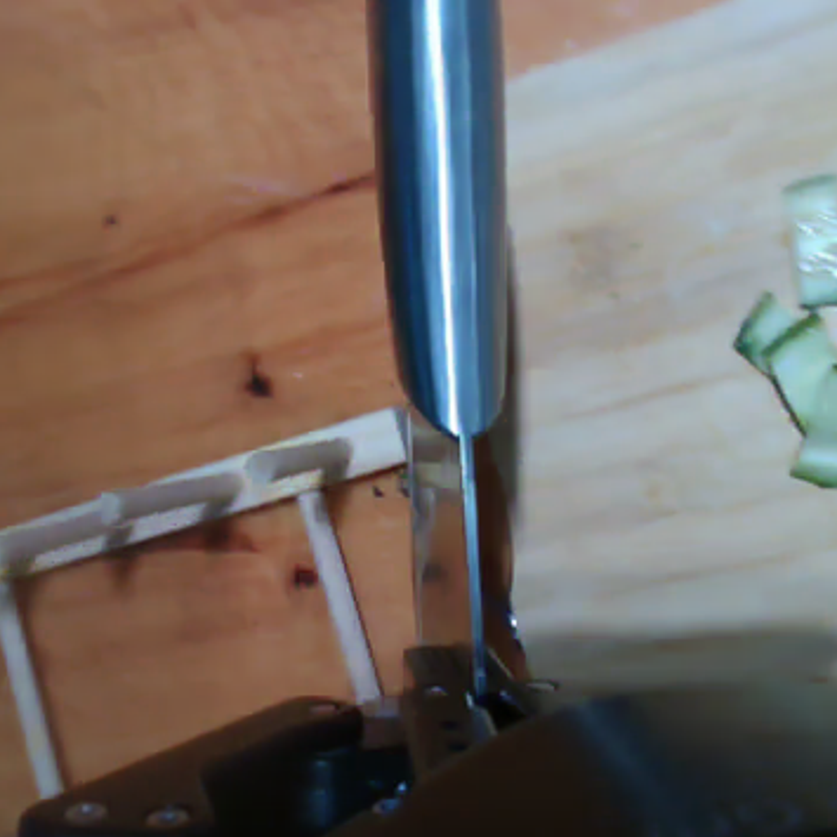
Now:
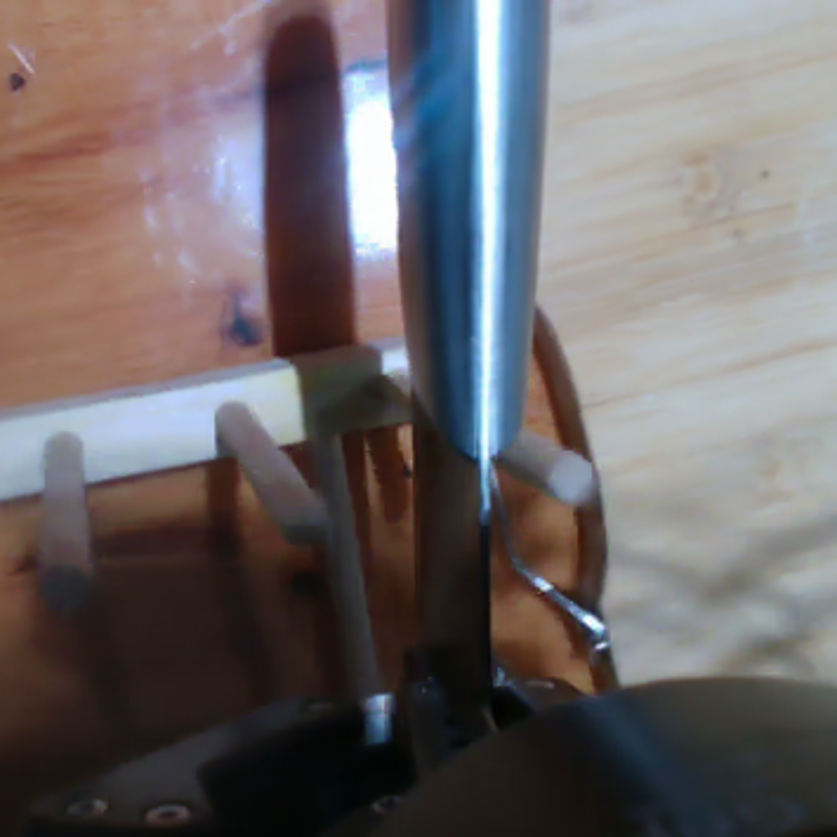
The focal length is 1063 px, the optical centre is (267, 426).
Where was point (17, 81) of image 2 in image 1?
[110, 221]
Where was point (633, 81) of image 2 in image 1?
[523, 184]
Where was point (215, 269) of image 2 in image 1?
[238, 344]
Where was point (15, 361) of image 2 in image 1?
[106, 411]
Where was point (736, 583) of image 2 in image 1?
[627, 588]
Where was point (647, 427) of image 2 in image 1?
[546, 454]
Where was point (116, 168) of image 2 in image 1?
[171, 275]
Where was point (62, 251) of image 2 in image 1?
[136, 333]
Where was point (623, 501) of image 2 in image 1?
[529, 512]
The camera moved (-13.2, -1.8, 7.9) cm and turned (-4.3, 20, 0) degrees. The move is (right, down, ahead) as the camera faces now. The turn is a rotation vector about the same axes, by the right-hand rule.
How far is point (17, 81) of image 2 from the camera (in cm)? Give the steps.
In image 1: (110, 221)
Lens distortion: small
With the camera's turn undone = (110, 221) rotated by (4.3, -20, 0) degrees = (-315, 104)
Parallax in x = -315 - 17 = -332 px
Pixels from centre = -315 - 267 = -582 px
Depth = (focal length × move right - pixels from centre × move ahead) / parallax = (1063 × (-13.2) - (-582) × 7.9) / (-332) = (-14031.6 - (-4597.8)) / (-332) = -9433.8 / (-332) = 28.4 cm
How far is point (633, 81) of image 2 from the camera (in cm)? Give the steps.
In image 1: (523, 184)
Lens distortion: small
With the camera's turn undone = (523, 184) rotated by (4.3, -20, 0) degrees = (148, 104)
Parallax in x = 148 - 633 = -485 px
Pixels from centre = 148 - 267 = -119 px
Depth = (focal length × move right - pixels from centre × move ahead) / parallax = (1063 × (-13.2) - (-119) × 7.9) / (-485) = (-14031.6 - (-940.1)) / (-485) = -13091.5 / (-485) = 27.0 cm
